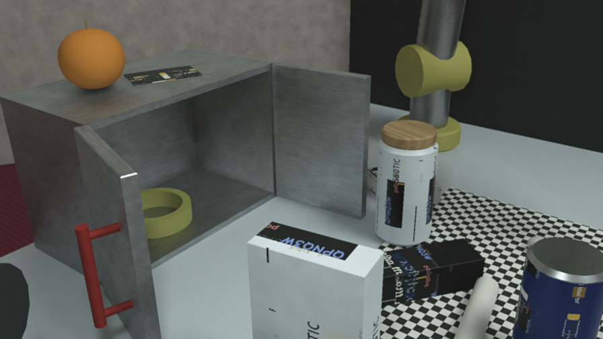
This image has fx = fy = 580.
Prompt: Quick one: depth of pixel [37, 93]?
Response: 0.664 m

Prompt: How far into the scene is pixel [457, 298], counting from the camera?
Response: 0.627 m

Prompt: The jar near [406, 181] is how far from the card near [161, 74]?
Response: 0.327 m

